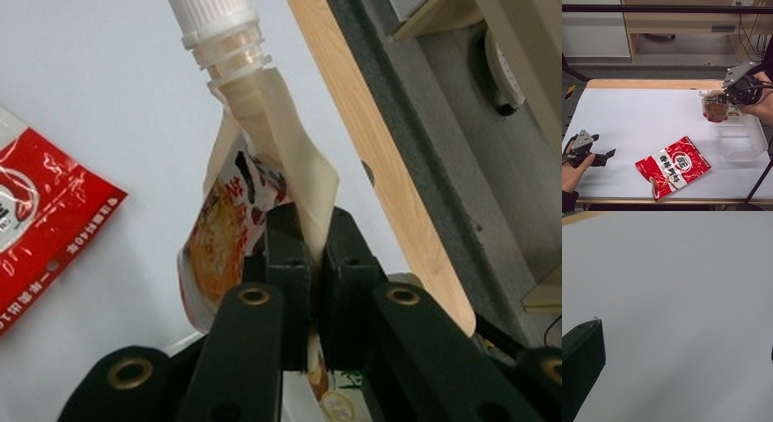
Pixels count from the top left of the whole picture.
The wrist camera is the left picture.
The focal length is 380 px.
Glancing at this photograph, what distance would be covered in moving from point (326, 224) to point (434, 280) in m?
0.452

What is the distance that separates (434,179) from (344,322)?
145.9cm

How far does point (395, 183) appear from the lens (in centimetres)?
50.6

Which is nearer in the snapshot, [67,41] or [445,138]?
[67,41]

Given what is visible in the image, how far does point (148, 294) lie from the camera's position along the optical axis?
320 mm

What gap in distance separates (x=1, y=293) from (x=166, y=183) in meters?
0.152

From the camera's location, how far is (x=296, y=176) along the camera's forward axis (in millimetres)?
89

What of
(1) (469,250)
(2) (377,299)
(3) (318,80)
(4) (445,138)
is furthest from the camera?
(4) (445,138)

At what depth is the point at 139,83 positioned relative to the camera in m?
0.365

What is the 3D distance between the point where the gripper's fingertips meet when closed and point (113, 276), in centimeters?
25.1

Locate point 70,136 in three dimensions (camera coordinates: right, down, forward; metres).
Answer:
(-0.182, -0.065, 0.325)

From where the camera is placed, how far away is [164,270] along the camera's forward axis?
331 mm

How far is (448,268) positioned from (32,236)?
0.473 meters

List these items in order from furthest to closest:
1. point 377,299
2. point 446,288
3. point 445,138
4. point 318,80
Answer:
point 445,138, point 446,288, point 318,80, point 377,299

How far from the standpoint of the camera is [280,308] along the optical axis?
0.068 m

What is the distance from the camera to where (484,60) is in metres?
1.763

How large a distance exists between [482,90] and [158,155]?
1.739 metres

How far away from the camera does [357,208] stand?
44.2 centimetres

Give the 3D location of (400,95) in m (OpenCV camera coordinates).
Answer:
(0.458, -0.438, 1.462)

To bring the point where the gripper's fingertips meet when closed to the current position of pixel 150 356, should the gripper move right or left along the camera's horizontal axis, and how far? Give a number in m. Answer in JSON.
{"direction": "left", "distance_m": 0.026}

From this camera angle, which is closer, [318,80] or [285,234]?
[285,234]

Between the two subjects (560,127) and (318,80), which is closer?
(318,80)

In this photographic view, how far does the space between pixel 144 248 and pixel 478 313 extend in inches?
53.05

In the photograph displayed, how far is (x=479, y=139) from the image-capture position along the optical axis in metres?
1.600

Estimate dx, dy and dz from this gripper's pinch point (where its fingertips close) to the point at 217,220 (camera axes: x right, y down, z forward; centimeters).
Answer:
(-3.3, -0.2, 4.6)

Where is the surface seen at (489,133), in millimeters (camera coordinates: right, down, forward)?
(884, -332, 1636)

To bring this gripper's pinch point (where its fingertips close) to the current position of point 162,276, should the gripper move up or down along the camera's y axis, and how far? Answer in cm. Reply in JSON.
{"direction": "down", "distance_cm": 5.1}
